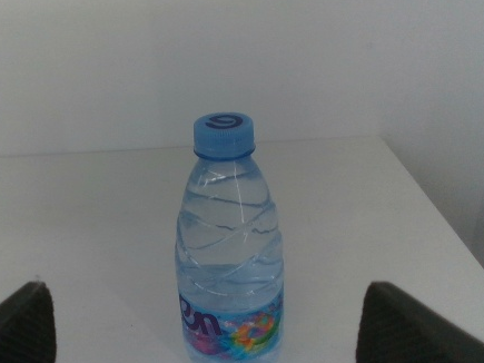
Tell me the sideways offset of the blue cap relative to the end effector. 0.014 m to the right
Please say whether the bottle lies to the right of the robot's hand. (Y/N) Y
Robot self-check: advance 0.2 m in gripper direction; still short of the bottle? (Y/N) N
Measured only along the gripper's pointing direction, how far away from the fingertips is the blue cap? 0.142 m
In the gripper's own coordinates, how far up or down is the blue cap from its approach axis? 0.010 m up
